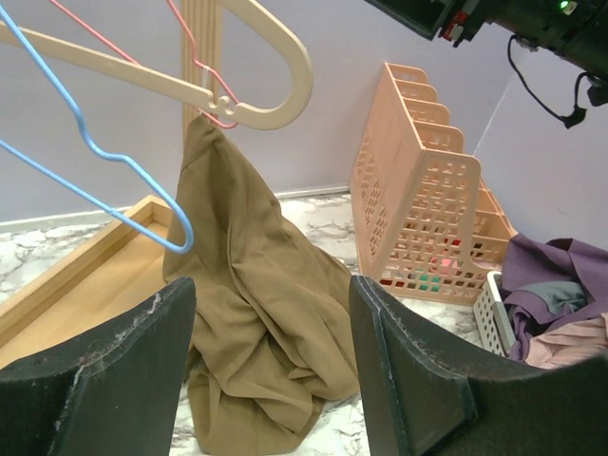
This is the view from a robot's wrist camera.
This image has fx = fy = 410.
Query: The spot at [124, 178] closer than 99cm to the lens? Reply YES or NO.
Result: YES
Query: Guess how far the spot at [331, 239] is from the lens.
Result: 78.3cm
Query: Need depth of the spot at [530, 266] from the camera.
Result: 64.8cm
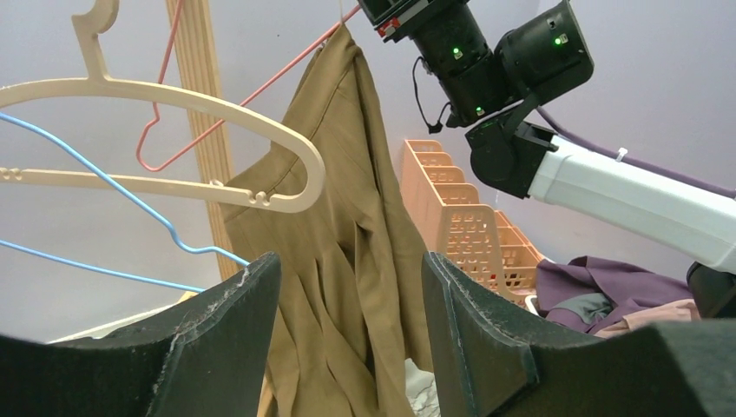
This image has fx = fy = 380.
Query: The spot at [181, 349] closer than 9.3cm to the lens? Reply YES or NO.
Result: YES
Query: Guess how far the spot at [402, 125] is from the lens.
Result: 83.6cm
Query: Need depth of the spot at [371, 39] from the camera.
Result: 71.6cm
